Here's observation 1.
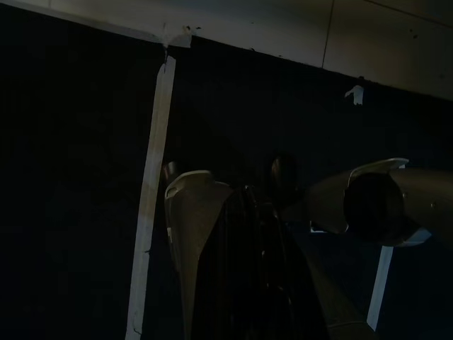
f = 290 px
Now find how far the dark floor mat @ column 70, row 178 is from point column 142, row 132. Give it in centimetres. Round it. 18 cm
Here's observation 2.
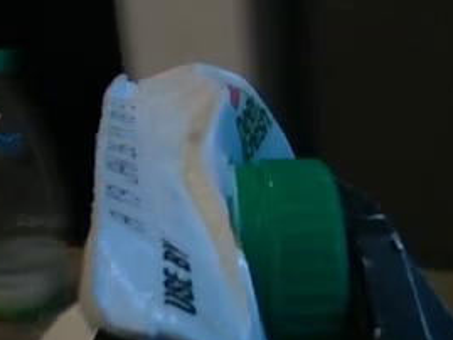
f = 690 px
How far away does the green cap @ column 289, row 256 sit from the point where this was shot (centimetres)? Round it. 8 cm
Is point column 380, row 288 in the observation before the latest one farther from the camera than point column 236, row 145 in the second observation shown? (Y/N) Y
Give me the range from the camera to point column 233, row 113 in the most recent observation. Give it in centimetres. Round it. 9 cm
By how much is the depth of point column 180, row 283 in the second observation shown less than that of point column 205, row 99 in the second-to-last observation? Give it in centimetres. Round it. 57 cm
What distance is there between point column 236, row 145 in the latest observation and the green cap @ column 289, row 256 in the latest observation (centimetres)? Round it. 2 cm
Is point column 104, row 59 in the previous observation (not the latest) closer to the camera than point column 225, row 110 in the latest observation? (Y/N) N
